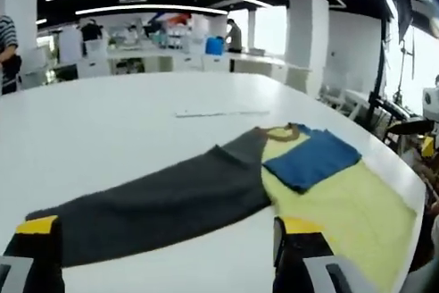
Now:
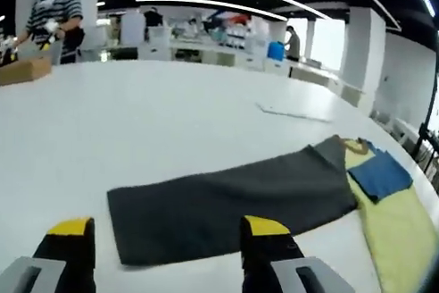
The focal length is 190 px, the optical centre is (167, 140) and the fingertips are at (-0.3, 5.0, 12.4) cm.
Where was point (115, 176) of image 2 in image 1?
[47, 195]
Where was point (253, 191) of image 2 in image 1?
[140, 203]
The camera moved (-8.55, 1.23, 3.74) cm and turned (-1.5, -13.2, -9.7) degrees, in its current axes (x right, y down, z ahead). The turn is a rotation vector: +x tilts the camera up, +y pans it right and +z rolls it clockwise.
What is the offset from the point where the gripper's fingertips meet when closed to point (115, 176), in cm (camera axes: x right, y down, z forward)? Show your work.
In image 1: (47, 195)
Lens distortion: too large to triangulate
Depth ≈ 21.1 cm
Right of the camera ≈ -6.0 cm
Down from the camera ≈ 4.2 cm
Offset = (right, down, depth) - fingertips = (-6.0, 4.2, 21.1) - (-0.3, 5.0, 12.4) = (-5.7, -0.8, 8.7) cm
Is that point where the fingertips would close? no
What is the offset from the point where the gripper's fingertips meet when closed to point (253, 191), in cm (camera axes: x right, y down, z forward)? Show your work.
In image 1: (140, 203)
Lens distortion: too large to triangulate
Depth ≈ 19.1 cm
Right of the camera ≈ 9.7 cm
Down from the camera ≈ 5.7 cm
Offset = (right, down, depth) - fingertips = (9.7, 5.7, 19.1) - (-0.3, 5.0, 12.4) = (10.0, 0.7, 6.7) cm
Is that point where the fingertips would close? no
